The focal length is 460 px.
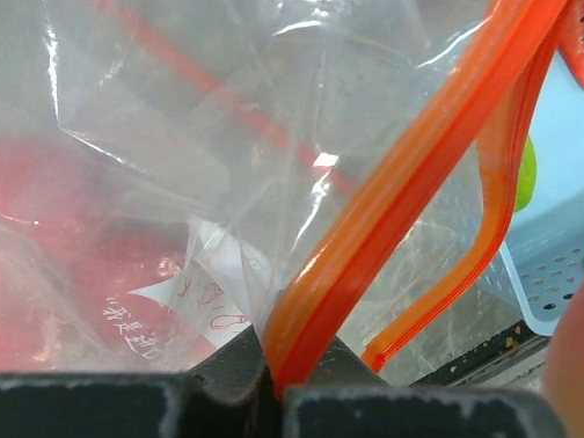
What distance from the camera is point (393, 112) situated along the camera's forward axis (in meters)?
0.31

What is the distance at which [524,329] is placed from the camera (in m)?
0.36

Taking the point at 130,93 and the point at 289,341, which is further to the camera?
the point at 130,93

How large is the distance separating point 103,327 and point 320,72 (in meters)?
0.22

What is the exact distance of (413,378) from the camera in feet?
1.12

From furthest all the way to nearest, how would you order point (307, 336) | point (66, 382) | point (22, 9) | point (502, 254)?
point (22, 9) > point (502, 254) > point (307, 336) > point (66, 382)

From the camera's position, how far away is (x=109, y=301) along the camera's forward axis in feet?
1.00

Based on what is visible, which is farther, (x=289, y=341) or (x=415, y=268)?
(x=415, y=268)

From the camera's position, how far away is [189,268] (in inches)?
11.94

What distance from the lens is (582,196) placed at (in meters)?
0.34

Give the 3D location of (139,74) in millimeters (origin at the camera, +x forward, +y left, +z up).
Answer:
(303, 98, 93)

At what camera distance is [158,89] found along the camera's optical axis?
0.30 meters

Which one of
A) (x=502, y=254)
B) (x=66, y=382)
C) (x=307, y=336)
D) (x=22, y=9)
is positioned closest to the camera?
(x=66, y=382)

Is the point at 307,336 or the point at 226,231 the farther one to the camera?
the point at 226,231

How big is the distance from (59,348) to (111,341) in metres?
0.04

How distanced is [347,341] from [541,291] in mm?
139

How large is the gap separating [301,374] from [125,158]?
0.26 metres

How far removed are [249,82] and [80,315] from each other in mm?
191

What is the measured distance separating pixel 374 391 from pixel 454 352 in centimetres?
34.3

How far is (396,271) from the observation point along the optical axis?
33.1 cm

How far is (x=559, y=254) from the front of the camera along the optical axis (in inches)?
12.71

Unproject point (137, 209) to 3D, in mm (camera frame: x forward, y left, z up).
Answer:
(304, 101, 6)

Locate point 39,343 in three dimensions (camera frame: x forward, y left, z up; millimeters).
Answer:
(304, 168, -83)
